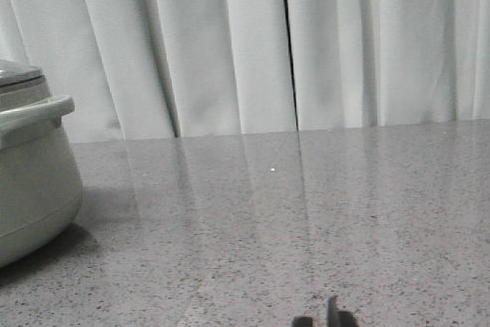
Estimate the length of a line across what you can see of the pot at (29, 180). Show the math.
Physical size ≈ 14.2 cm
Opposite edges: (41, 71), (41, 246)
Size in pixels = 246 - 71 = 175 px
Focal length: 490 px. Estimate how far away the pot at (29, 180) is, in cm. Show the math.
Distance from the camera = focal length · physical size / size in pixels = 490 · 14.2 / 175 = 39.8 cm
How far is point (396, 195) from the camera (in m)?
0.48
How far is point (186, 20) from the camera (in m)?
0.72
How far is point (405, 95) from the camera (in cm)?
73.4
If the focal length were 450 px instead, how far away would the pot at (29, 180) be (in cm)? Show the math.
Distance from the camera = focal length · physical size / size in pixels = 450 · 14.2 / 175 = 36.5 cm
